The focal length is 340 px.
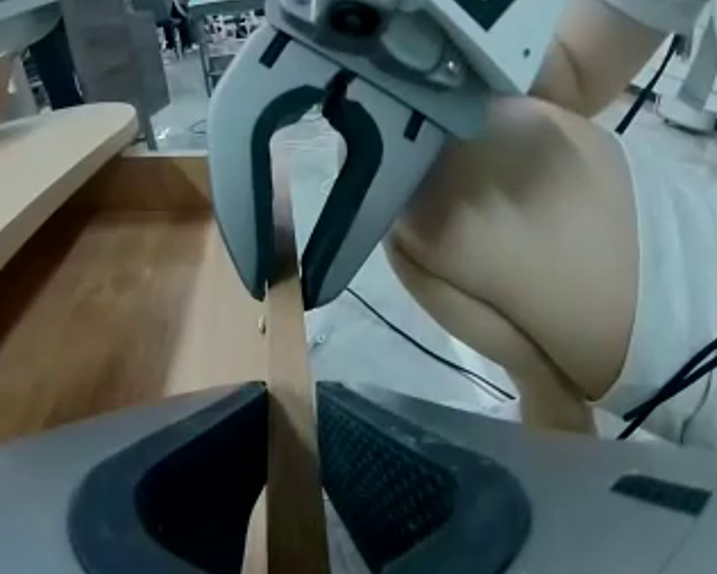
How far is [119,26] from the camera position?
75.4 centimetres

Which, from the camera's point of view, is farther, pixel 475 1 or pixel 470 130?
pixel 470 130

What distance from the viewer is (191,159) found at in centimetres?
29.1

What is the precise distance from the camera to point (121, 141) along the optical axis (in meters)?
0.23

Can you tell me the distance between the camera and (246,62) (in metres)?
0.11

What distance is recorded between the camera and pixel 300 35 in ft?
0.34

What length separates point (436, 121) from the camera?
0.14m

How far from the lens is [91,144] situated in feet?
0.64

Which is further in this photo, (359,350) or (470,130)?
(359,350)

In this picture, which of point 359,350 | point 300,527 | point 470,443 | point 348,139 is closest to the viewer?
point 470,443

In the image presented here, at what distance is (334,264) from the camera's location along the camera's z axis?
0.490ft

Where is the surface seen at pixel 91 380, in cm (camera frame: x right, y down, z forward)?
(-17.0, 6.9, 18.4)

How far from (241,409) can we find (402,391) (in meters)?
0.51

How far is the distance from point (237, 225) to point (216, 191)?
1.6 cm

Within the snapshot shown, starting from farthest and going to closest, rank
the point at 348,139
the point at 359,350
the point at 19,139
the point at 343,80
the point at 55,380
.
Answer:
the point at 359,350 → the point at 19,139 → the point at 55,380 → the point at 348,139 → the point at 343,80

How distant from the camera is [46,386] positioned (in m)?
0.17

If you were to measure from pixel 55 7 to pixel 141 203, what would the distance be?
0.82 m

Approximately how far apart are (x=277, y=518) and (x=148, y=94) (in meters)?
1.52

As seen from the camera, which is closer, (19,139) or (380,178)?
(380,178)

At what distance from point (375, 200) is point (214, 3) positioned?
2.86m

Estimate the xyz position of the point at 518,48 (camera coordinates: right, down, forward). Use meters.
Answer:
(0.060, -0.079, 0.100)

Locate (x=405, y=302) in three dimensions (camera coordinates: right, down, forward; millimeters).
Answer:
(96, 33, 723)

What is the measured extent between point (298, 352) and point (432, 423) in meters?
0.06
